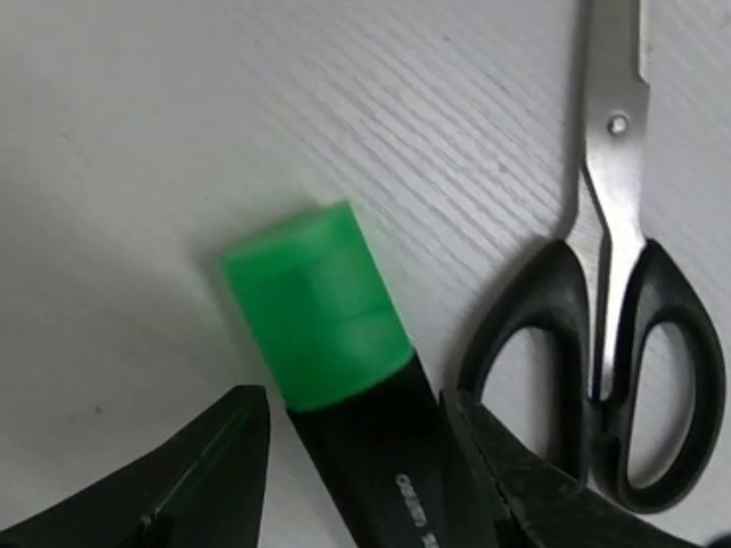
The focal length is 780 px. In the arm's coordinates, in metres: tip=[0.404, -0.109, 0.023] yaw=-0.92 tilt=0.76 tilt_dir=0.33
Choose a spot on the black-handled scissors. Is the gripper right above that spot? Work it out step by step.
Black-handled scissors: at (598, 296)
Where the gripper would land: (350, 403)
Gap right in the picture: about 0.055 m
Gap up in the picture: about 0.017 m
Picture right, in the arm's axes = (cos(yaw), sin(yaw)) = (cos(-0.92), sin(-0.92)) = (0.606, -0.796)
Picture up, in the arm's axes = (-sin(yaw), cos(yaw)) = (0.796, 0.606)
Move = gap right * picture right + gap up * picture up = 0.055 * (0.606, -0.796) + 0.017 * (0.796, 0.606) = (0.047, -0.033) m
Goal = tip + move = (0.404, -0.109) + (0.047, -0.033) = (0.451, -0.142) m
Distance to move = sqrt(0.047^2 + (-0.033)^2) = 0.057 m
Lined up (within 0.02 m)? 0.057 >= 0.02, so no
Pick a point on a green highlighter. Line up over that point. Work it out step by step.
Green highlighter: at (306, 282)
Where the gripper would land: (350, 403)
Gap right in the picture: about -0.009 m
Gap up in the picture: about 0.024 m
Picture right, in the arm's axes = (cos(yaw), sin(yaw)) = (cos(-0.92), sin(-0.92)) = (0.606, -0.796)
Picture up, in the arm's axes = (-sin(yaw), cos(yaw)) = (0.796, 0.606)
Move = gap right * picture right + gap up * picture up = -0.009 * (0.606, -0.796) + 0.024 * (0.796, 0.606) = (0.014, 0.022) m
Goal = tip + move = (0.404, -0.109) + (0.014, 0.022) = (0.418, -0.087) m
Distance to move = sqrt(0.014^2 + 0.022^2) = 0.026 m
Already lined up (within 0.02 m)? 0.026 >= 0.02, so no
